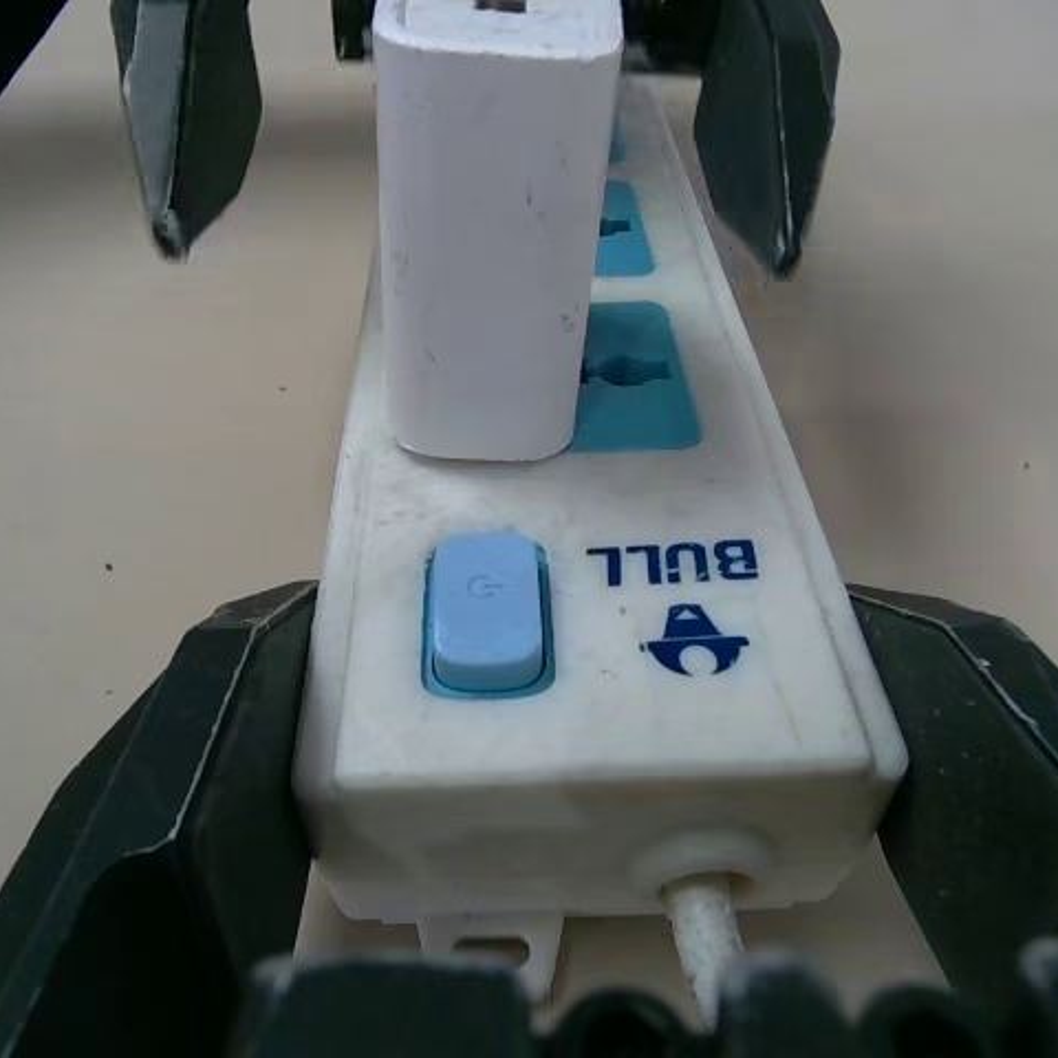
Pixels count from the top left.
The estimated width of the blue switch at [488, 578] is 11 millimeters.
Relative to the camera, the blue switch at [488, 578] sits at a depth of 88 millimeters.
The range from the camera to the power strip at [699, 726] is 78 millimeters.
